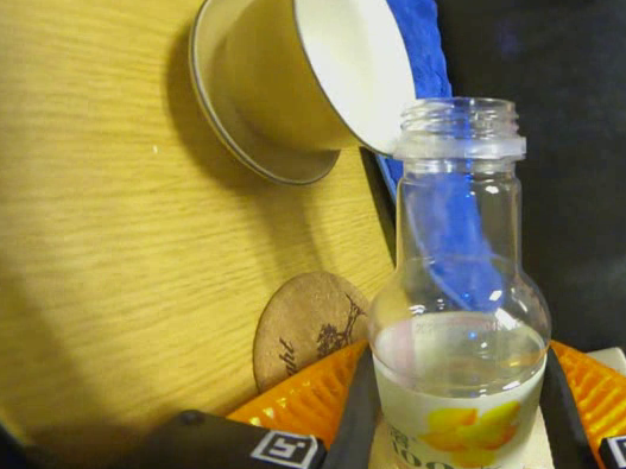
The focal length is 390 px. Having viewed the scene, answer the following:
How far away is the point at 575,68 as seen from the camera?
0.343 m

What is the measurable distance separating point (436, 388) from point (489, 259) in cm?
4.6

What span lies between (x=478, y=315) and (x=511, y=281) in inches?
0.58

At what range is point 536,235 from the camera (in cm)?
43.2

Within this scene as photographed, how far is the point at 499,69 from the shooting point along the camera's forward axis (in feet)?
1.337

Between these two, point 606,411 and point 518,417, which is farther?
point 518,417

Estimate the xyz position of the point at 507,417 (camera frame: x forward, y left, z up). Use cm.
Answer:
(9.6, -5.3, -6.9)

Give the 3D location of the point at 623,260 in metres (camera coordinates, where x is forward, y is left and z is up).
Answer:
(0.357, -0.379, -0.055)

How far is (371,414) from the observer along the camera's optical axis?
0.355ft

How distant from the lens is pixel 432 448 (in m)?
0.108

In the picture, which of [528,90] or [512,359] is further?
[528,90]

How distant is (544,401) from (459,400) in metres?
0.034

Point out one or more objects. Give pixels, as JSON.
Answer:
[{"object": "round brown coaster", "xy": [307, 325]}, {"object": "clear water bottle", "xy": [460, 299]}, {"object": "teacup", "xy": [321, 56]}]

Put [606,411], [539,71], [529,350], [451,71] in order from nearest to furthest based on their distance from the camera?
[606,411], [529,350], [539,71], [451,71]

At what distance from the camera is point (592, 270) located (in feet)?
1.274

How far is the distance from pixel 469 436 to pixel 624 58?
1.653ft

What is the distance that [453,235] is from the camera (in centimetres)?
9.5

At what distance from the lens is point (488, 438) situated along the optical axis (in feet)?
0.325
